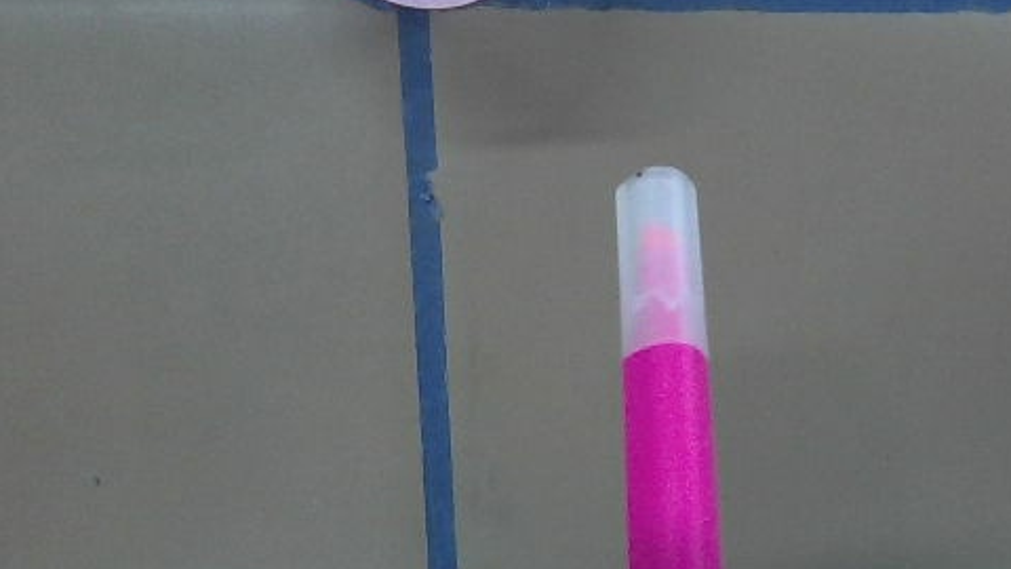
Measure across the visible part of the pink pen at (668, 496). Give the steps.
Actual size ≈ 1.4 cm
Endpoints: (628, 499), (716, 493)
Size in pixels = √((716 − 628)² + (499 − 493)²) = 88 px
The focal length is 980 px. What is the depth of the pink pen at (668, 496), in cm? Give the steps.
Depth = focal length × actual size / size in pixels = 980 × 1.4 / 88 = 15.6 cm
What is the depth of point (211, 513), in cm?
32.8
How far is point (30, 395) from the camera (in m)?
0.313
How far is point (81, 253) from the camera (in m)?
0.308
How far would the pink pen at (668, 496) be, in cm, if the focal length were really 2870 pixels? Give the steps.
Depth = focal length × actual size / size in pixels = 2870 × 1.4 / 88 = 45.7 cm
